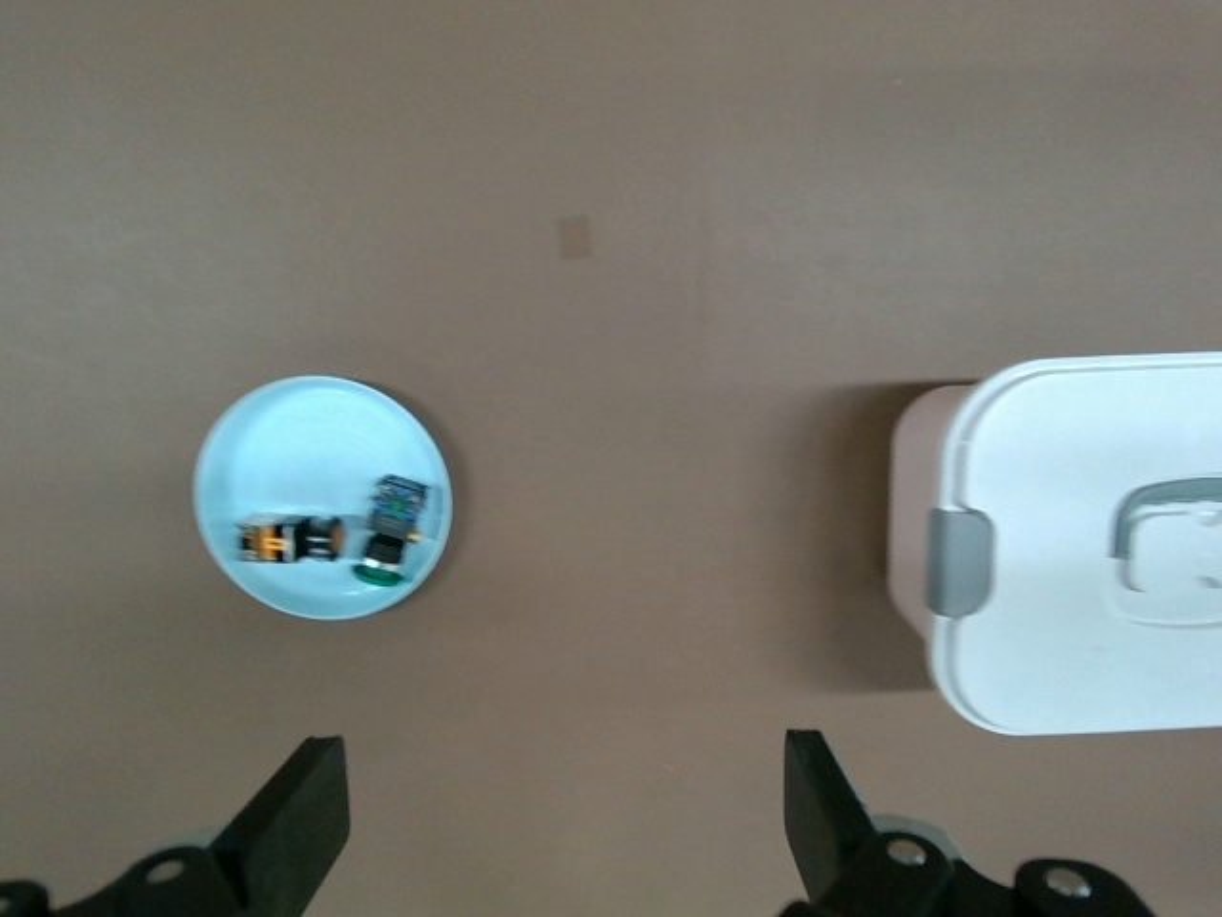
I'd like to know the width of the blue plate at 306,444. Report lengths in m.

0.187

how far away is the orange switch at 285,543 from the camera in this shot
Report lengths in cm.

52.6

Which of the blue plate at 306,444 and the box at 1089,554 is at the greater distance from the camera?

blue plate

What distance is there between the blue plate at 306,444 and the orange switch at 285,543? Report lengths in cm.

7.6

